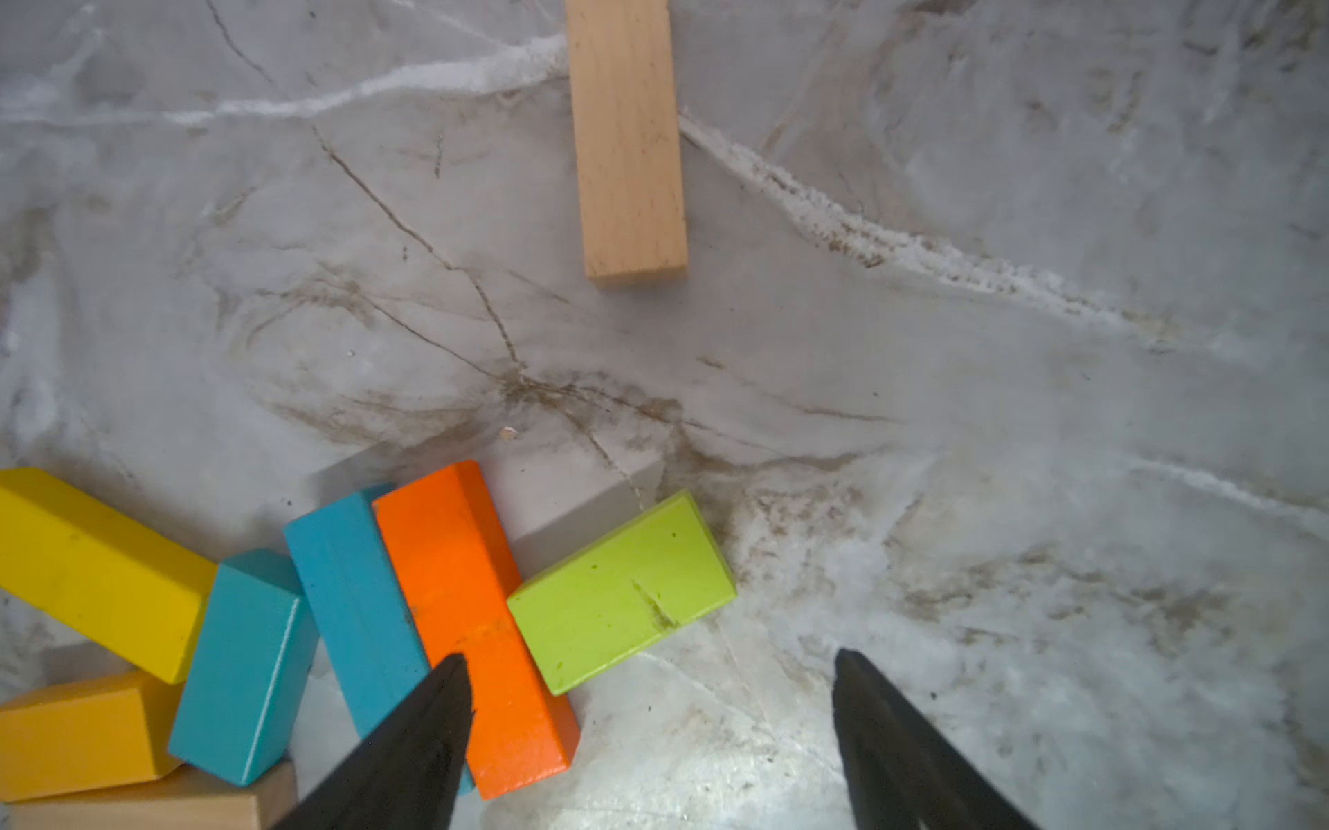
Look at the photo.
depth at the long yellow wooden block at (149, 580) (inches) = 5.7
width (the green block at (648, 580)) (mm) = 31
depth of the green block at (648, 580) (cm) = 13.0
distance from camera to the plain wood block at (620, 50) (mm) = 129
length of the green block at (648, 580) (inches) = 2.4
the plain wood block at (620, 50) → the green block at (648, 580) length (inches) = 5.4
